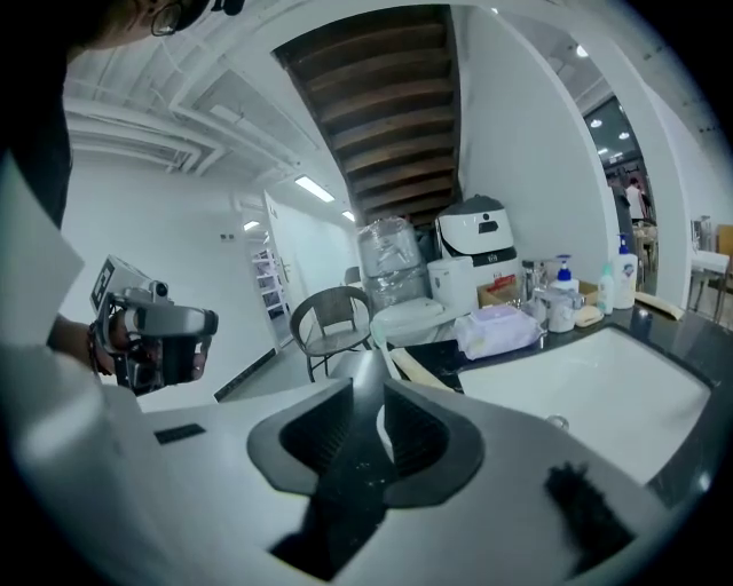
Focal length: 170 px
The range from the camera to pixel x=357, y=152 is 1.49 m.
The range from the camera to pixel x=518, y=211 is 0.97 m.
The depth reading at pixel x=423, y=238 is 1.88 m.
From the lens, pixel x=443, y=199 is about 2.02 m away.
